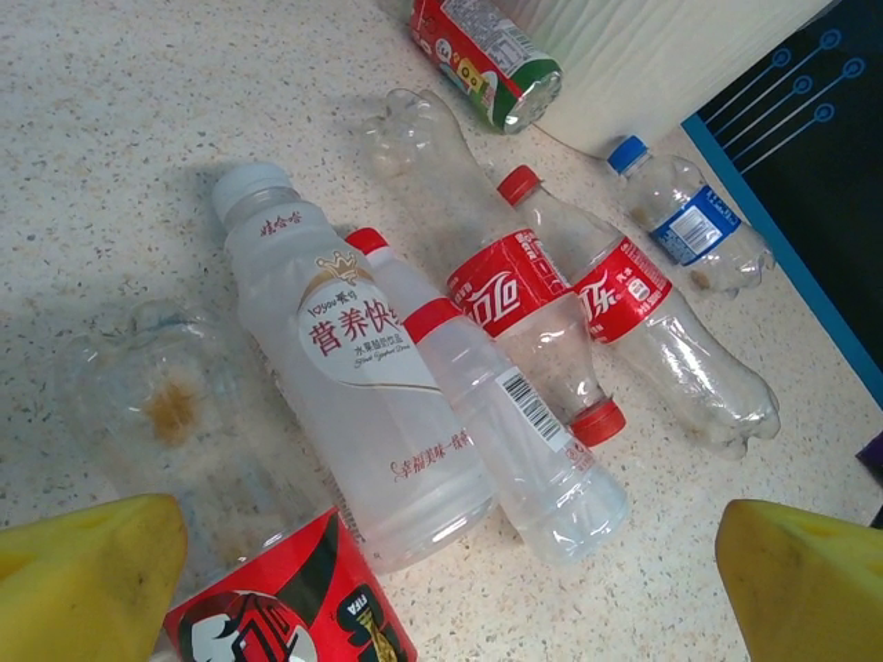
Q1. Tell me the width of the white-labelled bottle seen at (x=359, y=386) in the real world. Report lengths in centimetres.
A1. 5.9

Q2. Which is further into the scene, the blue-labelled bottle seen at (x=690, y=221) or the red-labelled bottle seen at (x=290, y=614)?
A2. blue-labelled bottle

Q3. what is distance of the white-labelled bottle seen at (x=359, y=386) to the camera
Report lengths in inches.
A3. 8.8

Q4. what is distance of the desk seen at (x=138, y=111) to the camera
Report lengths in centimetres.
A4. 30.4

